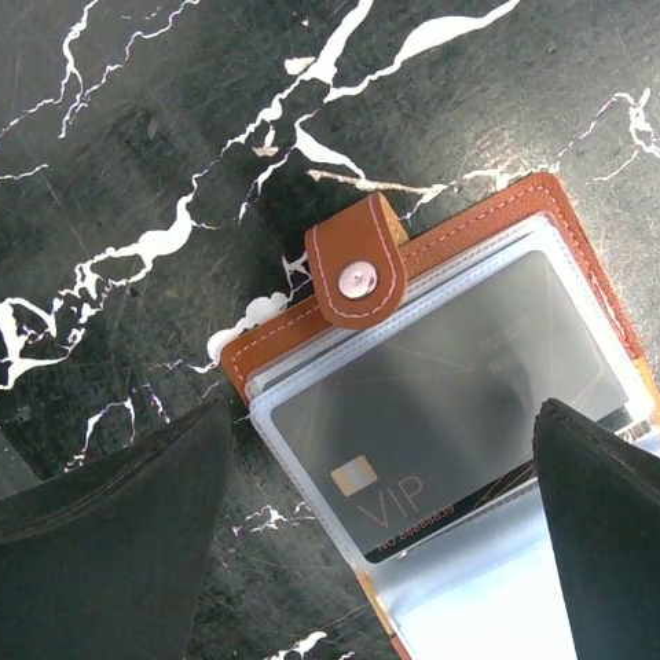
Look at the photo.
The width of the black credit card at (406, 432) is 5.3 cm.
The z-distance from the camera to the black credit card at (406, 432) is 16.2 cm.
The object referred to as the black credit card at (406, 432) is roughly 8.4 cm long.
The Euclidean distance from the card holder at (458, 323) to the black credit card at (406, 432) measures 3.3 cm.
